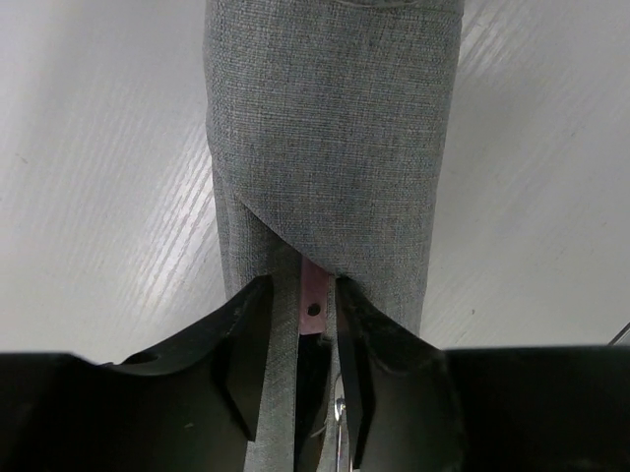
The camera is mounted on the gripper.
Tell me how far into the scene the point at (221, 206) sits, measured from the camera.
around 155 millimeters
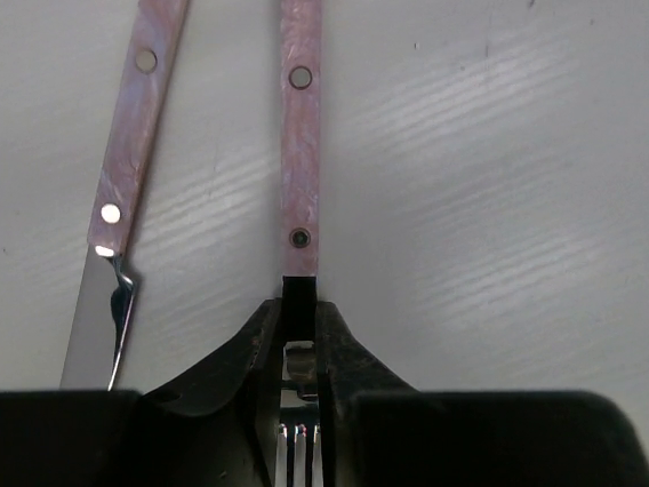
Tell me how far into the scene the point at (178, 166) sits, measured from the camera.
around 143 millimeters
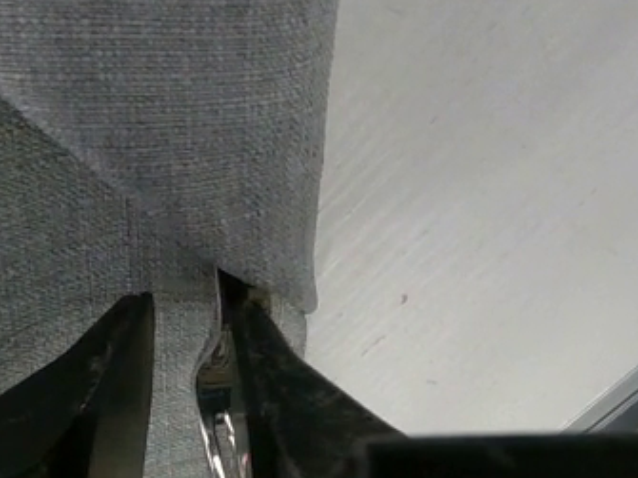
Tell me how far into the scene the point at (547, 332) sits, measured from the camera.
around 210 millimeters
